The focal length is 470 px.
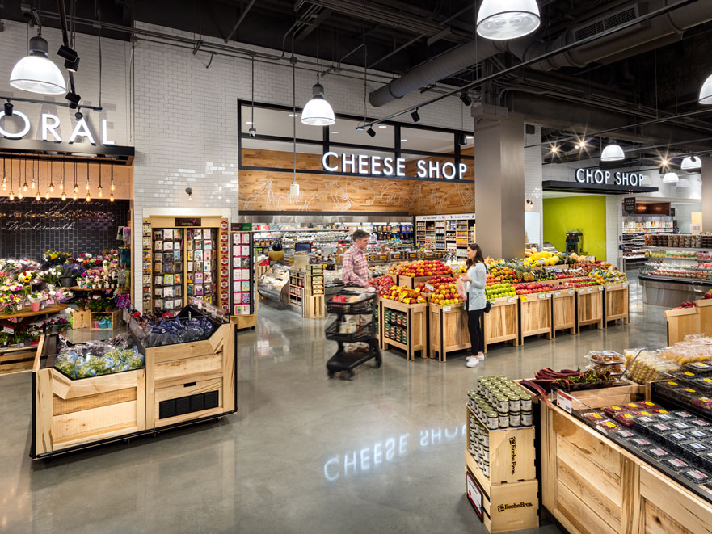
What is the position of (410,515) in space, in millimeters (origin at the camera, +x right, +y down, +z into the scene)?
(360, 1601, 3006)

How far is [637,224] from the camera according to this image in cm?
2270

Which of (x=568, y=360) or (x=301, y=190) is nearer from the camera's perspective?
(x=568, y=360)

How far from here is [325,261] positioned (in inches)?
501

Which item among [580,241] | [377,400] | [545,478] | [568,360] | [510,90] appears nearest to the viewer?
[545,478]

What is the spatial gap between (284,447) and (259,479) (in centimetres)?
55

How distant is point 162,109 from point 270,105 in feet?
6.58

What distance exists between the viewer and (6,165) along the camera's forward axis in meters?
10.6

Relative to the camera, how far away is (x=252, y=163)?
560 inches

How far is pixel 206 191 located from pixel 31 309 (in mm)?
3490

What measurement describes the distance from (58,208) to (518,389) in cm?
1176

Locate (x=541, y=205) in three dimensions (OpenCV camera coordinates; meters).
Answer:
(5.81, -1.92, 14.28)

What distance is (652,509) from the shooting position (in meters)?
1.96

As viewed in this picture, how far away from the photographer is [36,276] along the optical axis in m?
8.11

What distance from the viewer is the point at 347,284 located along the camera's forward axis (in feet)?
22.2

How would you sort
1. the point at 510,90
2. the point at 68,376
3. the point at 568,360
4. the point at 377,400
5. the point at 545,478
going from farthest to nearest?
the point at 510,90 > the point at 568,360 > the point at 377,400 > the point at 68,376 > the point at 545,478

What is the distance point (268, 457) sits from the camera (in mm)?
3930

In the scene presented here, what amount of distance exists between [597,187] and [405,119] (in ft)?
30.9

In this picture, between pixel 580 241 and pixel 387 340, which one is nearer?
pixel 387 340

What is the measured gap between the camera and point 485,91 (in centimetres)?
896

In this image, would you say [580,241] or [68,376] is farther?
[580,241]

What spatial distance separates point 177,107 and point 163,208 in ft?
6.23

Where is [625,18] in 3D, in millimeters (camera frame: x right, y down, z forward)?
(3275, -3027, 5463)
